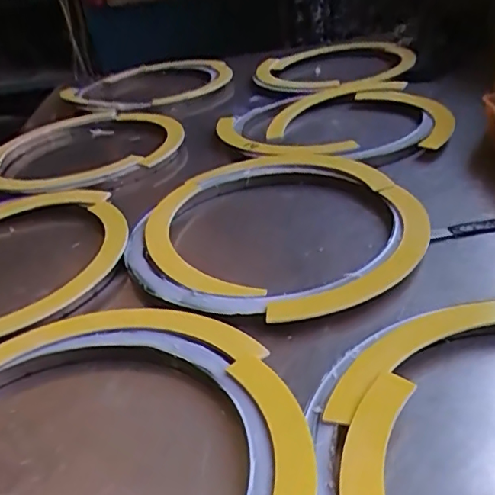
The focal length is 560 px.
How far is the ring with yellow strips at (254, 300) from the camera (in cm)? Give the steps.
Edge pixels: (129, 239), (430, 239)
Physical size ~ 35.5 cm
Apparent size = 430 - 129 = 301 px
Depth = focal length * physical size / apparent size = 560 * 35.5 / 301 = 66.0 cm
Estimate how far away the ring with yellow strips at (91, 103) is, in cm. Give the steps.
Edge pixels: (65, 101), (232, 71)
Physical size ~ 36.7 cm
Apparent size = sqrt((232 - 65)**2 + (101 - 71)**2) = 170 px
Depth = focal length * physical size / apparent size = 560 * 36.7 / 170 = 120.9 cm
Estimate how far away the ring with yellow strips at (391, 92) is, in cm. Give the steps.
Edge pixels: (219, 138), (451, 111)
Physical size ~ 37.2 cm
Apparent size = sqrt((451 - 219)**2 + (138 - 111)**2) = 234 px
Depth = focal length * physical size / apparent size = 560 * 37.2 / 234 = 89.0 cm
